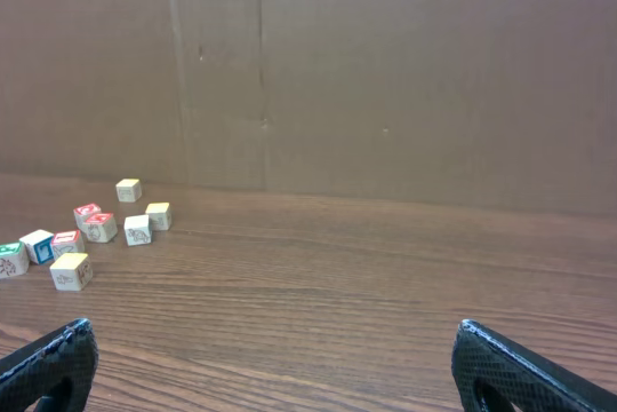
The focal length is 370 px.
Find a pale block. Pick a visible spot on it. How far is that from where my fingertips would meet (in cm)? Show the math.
Where the fingertips would meet: at (271, 340), depth: about 9.5 cm
Pale block: at (71, 269), depth: about 40.0 cm
Ahead = object depth - fingertip depth = 40.0 - 9.5 = 30.5 cm
Right of the fingertips: about -21.8 cm
Down from the fingertips: about 3.6 cm
Straight-line distance = sqrt(ahead^2 + right^2 + down^2) = sqrt(30.5^2 + (-21.8)^2 + 3.6^2) = 37.7 cm
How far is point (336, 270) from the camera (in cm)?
43.6
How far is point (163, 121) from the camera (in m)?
0.651
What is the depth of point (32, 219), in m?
0.578
